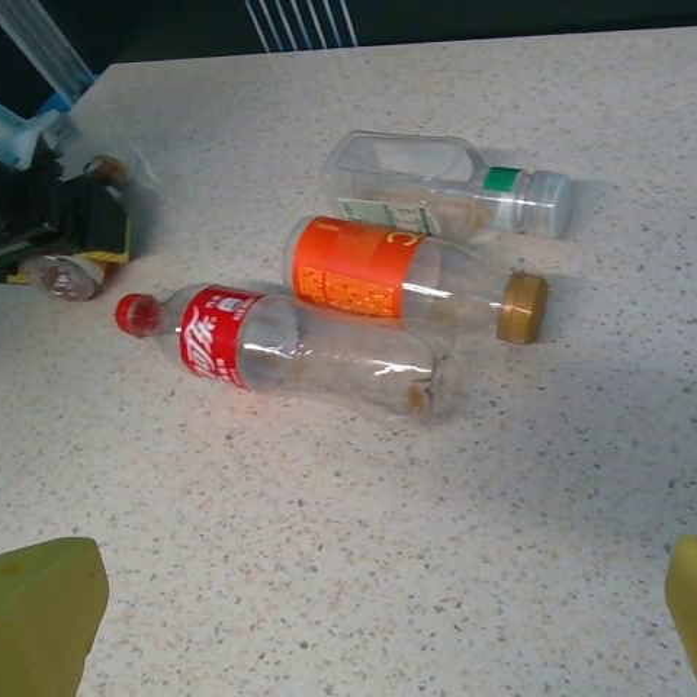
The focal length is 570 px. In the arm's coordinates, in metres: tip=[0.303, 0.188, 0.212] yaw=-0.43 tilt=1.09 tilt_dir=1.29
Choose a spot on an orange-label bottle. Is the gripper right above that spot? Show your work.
Orange-label bottle: pixel (349, 265)
Spot straight below the gripper: (507, 681)
Error right in the picture ≈ -0.057 m
Error up in the picture ≈ 0.210 m
Picture right, in the arm's axes = (cos(yaw), sin(yaw)) = (cos(-0.43), sin(-0.43)) = (0.909, -0.417)
Picture up, in the arm's axes = (-sin(yaw), cos(yaw)) = (0.417, 0.909)
Move = error right * picture right + error up * picture up = -0.057 * (0.909, -0.417) + 0.210 * (0.417, 0.909) = (0.036, 0.215) m
Goal = tip + move = (0.303, 0.188) + (0.036, 0.215) = (0.339, 0.403) m
Distance to move = sqrt(0.036^2 + 0.215^2) = 0.218 m
Lined up (within 0.02 m)? 0.218 >= 0.02, so no
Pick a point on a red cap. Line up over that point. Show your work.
Red cap: pixel (138, 308)
Spot straight below the gripper: (507, 681)
Error right in the picture ≈ -0.215 m
Error up in the picture ≈ 0.227 m
Picture right, in the arm's axes = (cos(yaw), sin(yaw)) = (cos(-0.43), sin(-0.43)) = (0.909, -0.417)
Picture up, in the arm's axes = (-sin(yaw), cos(yaw)) = (0.417, 0.909)
Move = error right * picture right + error up * picture up = -0.215 * (0.909, -0.417) + 0.227 * (0.417, 0.909) = (-0.101, 0.296) m
Goal = tip + move = (0.303, 0.188) + (-0.101, 0.296) = (0.202, 0.484) m
Distance to move = sqrt((-0.101)^2 + 0.296^2) = 0.313 m
Already lined up (within 0.02 m)? 0.313 >= 0.02, so no
